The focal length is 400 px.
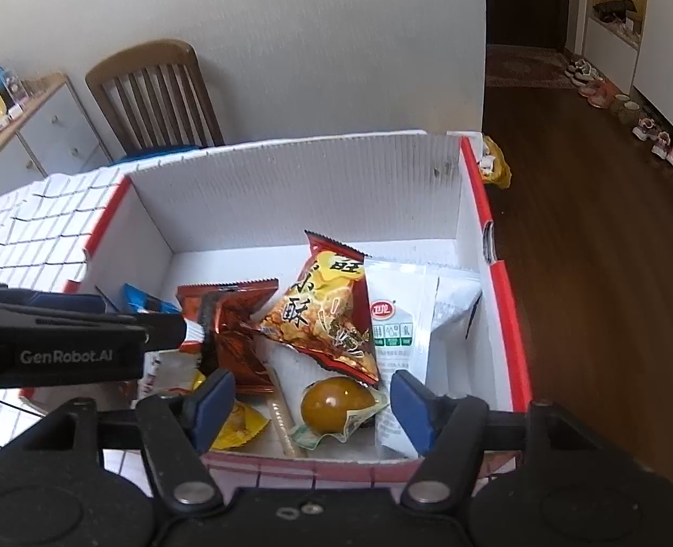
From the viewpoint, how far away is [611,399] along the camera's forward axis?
0.901 meters

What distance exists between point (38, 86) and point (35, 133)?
24.1 cm

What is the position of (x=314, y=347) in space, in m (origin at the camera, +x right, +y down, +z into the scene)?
(-0.014, 0.046, 0.248)

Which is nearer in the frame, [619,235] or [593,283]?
[593,283]

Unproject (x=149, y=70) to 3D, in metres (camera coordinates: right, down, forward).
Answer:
(-0.546, -0.612, 0.984)

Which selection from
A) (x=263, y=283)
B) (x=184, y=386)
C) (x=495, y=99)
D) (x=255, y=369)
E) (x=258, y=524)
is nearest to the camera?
(x=258, y=524)

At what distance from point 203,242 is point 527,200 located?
1.386 m

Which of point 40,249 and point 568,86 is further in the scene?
point 568,86

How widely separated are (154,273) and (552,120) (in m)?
2.048

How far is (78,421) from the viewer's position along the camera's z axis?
0.227 feet

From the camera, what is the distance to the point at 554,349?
3.384 feet

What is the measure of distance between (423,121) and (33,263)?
1.111 meters

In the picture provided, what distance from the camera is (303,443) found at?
244mm

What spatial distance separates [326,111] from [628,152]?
1.543 metres

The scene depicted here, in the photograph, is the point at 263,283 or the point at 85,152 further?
the point at 85,152

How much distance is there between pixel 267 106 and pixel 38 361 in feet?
3.872

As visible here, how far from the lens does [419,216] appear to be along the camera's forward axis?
0.324 m

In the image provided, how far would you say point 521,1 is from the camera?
6.464 feet

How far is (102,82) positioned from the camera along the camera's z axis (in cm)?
98.2

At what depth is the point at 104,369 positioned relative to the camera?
0.385 feet

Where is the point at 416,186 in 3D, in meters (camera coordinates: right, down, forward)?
(0.062, -0.068, 0.301)

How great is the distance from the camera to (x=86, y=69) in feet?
3.170

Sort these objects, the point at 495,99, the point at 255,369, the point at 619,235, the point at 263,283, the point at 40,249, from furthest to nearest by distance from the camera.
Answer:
the point at 495,99 → the point at 619,235 → the point at 40,249 → the point at 263,283 → the point at 255,369
